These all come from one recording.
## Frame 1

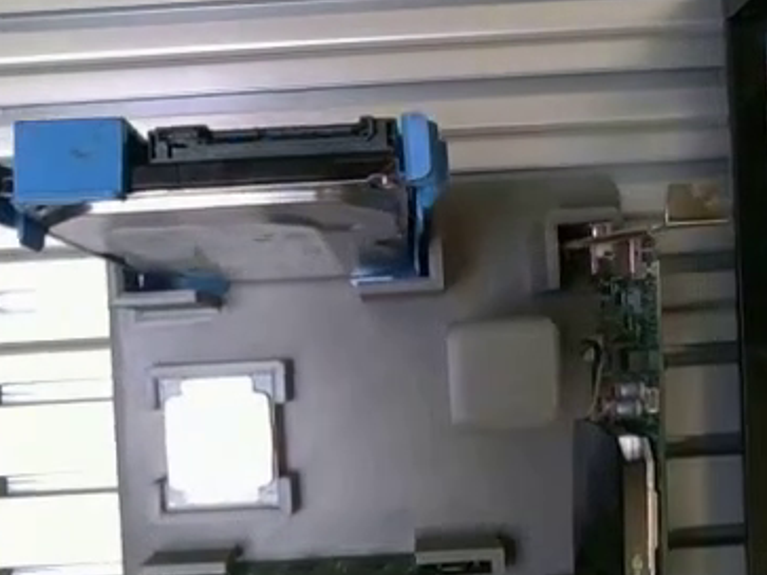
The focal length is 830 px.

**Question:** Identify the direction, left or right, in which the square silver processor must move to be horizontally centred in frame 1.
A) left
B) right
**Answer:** B)

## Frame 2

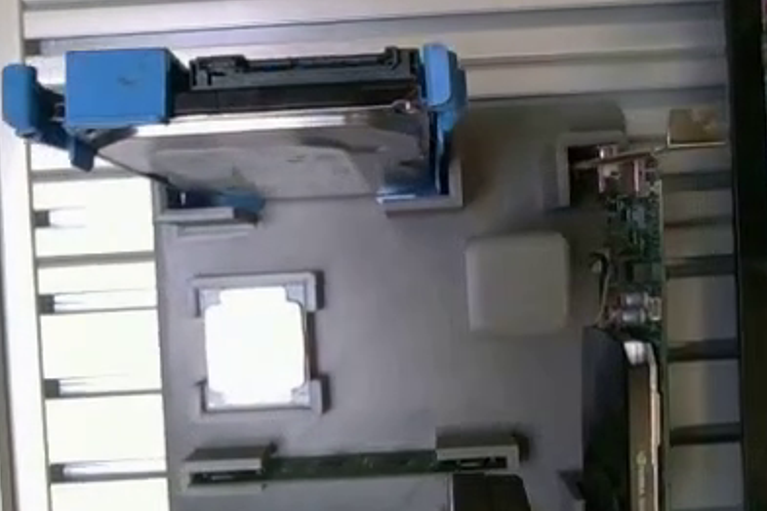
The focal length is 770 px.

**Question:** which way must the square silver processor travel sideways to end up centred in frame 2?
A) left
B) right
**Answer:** B)

